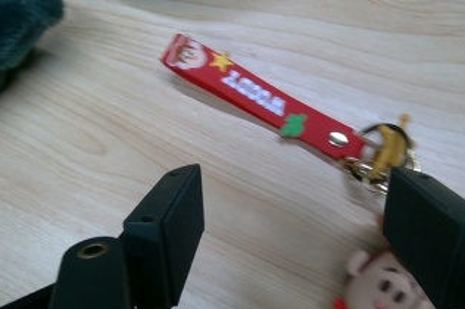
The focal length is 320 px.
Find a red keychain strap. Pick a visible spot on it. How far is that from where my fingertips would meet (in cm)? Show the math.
Where the fingertips would meet: at (292, 195), depth ≈ 11.2 cm
Red keychain strap: at (206, 66), depth ≈ 15.3 cm
Ahead = object depth - fingertip depth = 15.3 - 11.2 = 4.1 cm
Right of the fingertips ≈ -3.8 cm
Down from the fingertips ≈ -5.9 cm
Total distance = √(ahead² + right² + down²) = √(4.1² + (-3.8)² + (-5.9)²) = 8.1 cm
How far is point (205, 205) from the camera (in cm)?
15.4
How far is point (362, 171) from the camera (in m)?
0.148
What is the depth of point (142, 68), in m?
0.170
